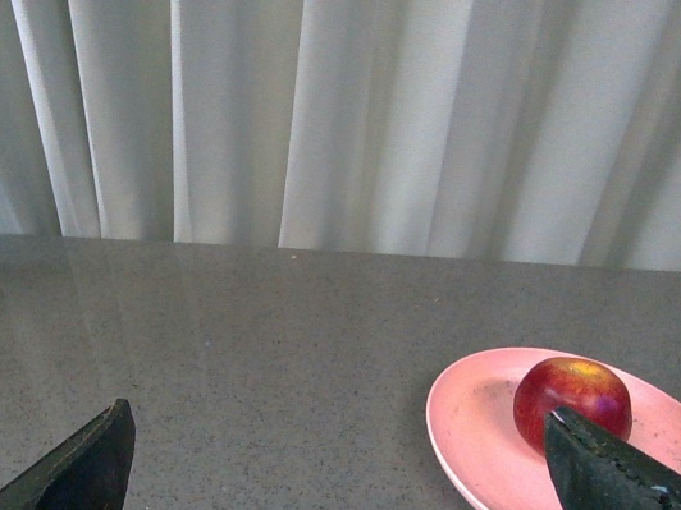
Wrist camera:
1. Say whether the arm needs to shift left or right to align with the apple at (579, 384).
Right.
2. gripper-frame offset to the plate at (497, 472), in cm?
You'd move 15.1 centimetres to the right, 22.7 centimetres down and 19.6 centimetres forward.
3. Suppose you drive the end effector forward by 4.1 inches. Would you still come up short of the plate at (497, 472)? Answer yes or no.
Yes.
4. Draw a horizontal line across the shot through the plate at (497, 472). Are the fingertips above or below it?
In the shot, the fingertips are above the plate at (497, 472).
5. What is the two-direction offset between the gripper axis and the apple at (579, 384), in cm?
In the gripper's own frame, pointing the fingers straight at the apple at (579, 384) calls for a shift of 20.3 centimetres to the right and 15.8 centimetres down.
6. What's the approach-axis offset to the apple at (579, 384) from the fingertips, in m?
Approximately 0.215 metres.
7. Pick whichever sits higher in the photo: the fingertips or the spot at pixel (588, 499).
In the photo, the fingertips appear higher than the spot at pixel (588, 499).
